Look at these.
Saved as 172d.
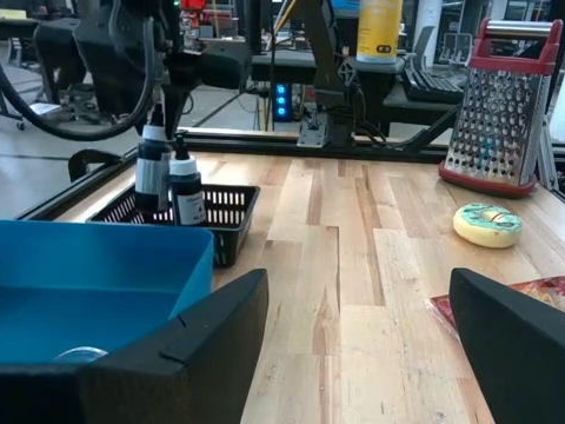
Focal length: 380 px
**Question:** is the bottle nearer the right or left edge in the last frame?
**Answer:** left

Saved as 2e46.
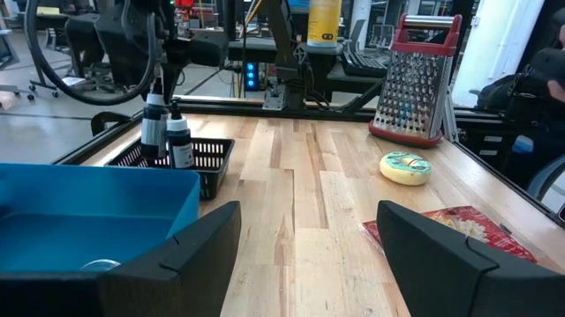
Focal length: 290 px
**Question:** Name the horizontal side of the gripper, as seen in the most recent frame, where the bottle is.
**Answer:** left

